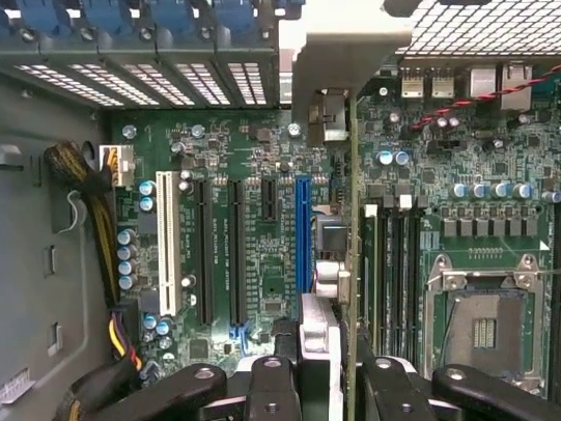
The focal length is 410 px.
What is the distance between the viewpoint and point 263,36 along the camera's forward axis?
14.1 cm

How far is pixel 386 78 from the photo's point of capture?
0.23 m

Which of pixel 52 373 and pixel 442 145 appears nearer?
pixel 52 373

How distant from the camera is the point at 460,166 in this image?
0.25m

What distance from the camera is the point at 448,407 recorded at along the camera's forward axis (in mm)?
93

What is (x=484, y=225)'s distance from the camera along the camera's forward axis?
24.5 centimetres

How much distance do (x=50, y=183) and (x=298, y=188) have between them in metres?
0.13

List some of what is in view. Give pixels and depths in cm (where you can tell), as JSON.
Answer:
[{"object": "CPU socket", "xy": [488, 319], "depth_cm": 25.5}, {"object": "gpu", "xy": [354, 215]}, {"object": "green motherboard", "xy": [254, 163], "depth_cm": 25.2}]

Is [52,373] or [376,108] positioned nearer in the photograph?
[52,373]

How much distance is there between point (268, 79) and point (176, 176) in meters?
0.10

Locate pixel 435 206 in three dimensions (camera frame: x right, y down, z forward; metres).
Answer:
(0.097, -0.002, 0.252)

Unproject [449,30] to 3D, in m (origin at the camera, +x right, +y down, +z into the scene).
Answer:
(0.075, -0.079, 0.176)

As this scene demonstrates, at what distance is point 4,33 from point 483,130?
24.5 cm

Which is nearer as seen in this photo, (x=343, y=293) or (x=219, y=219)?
(x=343, y=293)

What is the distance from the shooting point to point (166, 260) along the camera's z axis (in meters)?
0.24

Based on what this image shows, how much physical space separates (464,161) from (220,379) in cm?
21.1

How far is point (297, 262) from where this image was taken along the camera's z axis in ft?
0.82

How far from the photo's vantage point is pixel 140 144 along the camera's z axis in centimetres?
25.2
